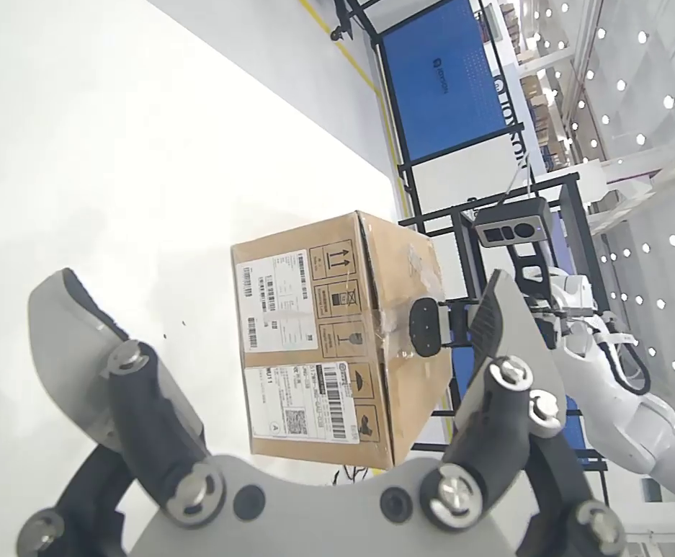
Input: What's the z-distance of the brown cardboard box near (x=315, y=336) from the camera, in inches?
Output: 13.5 inches
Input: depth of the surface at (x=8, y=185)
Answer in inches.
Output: 8.5 inches
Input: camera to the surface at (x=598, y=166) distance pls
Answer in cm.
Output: 446.9 centimetres
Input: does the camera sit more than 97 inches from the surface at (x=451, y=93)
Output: Yes
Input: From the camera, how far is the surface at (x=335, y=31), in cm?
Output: 257.5 centimetres
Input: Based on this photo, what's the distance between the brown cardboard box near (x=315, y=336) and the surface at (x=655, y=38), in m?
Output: 5.635 metres
